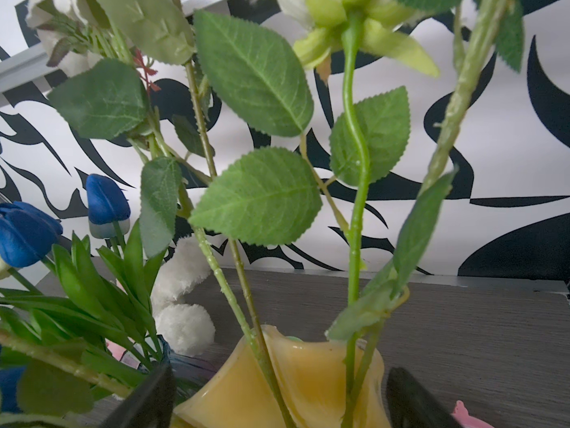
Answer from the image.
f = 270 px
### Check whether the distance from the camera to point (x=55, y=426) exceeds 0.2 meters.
No

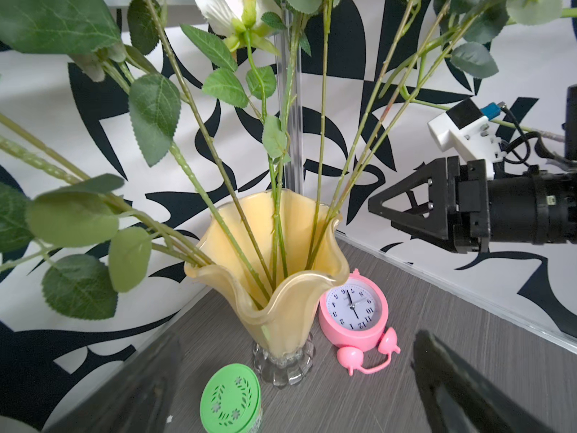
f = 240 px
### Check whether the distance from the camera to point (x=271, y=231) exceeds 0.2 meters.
Yes

